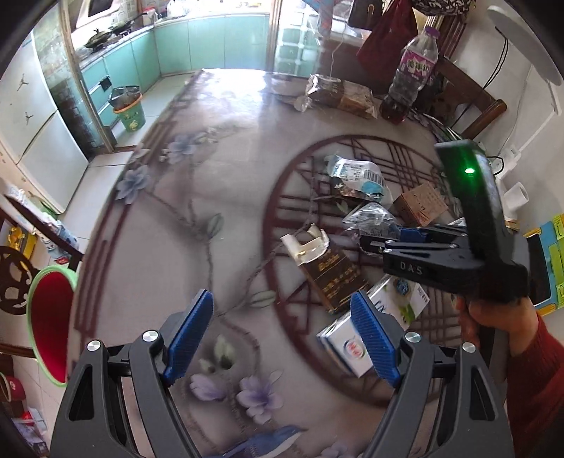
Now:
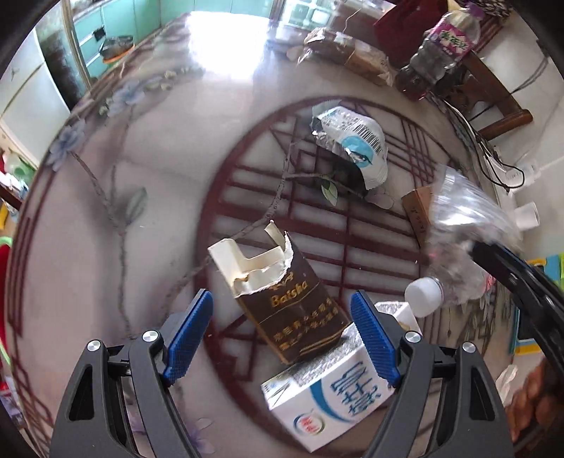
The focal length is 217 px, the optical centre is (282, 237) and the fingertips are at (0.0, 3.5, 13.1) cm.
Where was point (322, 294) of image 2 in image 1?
[348, 262]
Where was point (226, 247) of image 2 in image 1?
[289, 238]
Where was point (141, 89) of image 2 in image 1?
[192, 143]
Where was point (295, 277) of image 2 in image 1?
[331, 251]
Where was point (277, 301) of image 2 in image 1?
[323, 266]
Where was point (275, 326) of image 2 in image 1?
[323, 282]
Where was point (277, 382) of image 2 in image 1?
[327, 327]
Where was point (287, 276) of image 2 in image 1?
[327, 251]
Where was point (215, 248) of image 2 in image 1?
[283, 240]
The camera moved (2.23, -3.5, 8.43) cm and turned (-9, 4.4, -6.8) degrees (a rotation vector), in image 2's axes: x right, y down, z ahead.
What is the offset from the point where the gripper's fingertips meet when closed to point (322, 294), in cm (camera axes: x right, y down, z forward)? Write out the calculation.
In image 1: (348, 262)
Lens distortion: small
Corrected for the turn = (348, 262) rotated by (9, -4.4, 6.8) degrees = (328, 234)
Shift in y = 234 − 294 = -60 px
Pixels from centre = 234 − 237 = -3 px
Depth = (focal length × move down − pixels from centre × move ahead) ÷ shift = (217 × (-3.5) − (-3) × 8.43) ÷ (-60) = (-759.5 − (-25.29)) ÷ (-60) = -734.21 ÷ (-60) = 12.2 cm
Right of the camera = (x − centre x) × depth ÷ focal length = (322 − 282) × 12.2 ÷ 217 = 2.2 cm
Down from the camera = (y − centre y) × depth ÷ focal length = (294 − 237) × 12.2 ÷ 217 = 3.2 cm
Offset = (right, down, depth) − fingertips = (2.2, 3.2, 12.2) − (0.0, 3.5, 13.1) = (2.2, -0.3, -0.9) cm
Between the fingers? maybe
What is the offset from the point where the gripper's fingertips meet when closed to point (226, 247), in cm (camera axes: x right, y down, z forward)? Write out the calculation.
In image 1: (289, 238)
Lens distortion: small
Corrected for the turn = (289, 238) rotated by (9, -4.4, 6.8) degrees = (274, 204)
Shift in x = 274 − 226 = 48 px
Pixels from centre = 274 − 282 = -8 px
Depth = (focal length × move right − pixels from centre × move ahead) ÷ shift = (217 × 2.23 − (-8) × 8.43) ÷ 48 = (483.91 − (-67.44)) ÷ 48 = 551.35 ÷ 48 = 11.5 cm
Right of the camera = (x − centre x) × depth ÷ focal length = (226 − 282) × 11.5 ÷ 217 = -3.0 cm
Down from the camera = (y − centre y) × depth ÷ focal length = (247 − 237) × 11.5 ÷ 217 = 0.5 cm
Offset = (right, down, depth) − fingertips = (-3.0, 0.5, 11.5) − (0.0, 3.5, 13.1) = (-3.0, -3.0, -1.6) cm
Between the fingers? no
